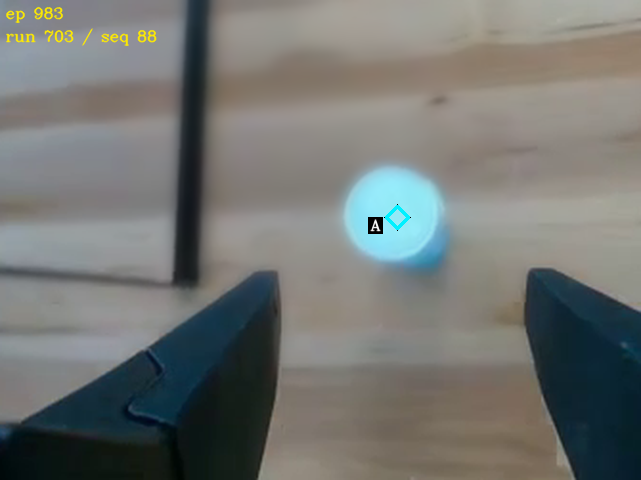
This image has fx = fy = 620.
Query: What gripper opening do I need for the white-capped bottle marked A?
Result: 0.028 m.
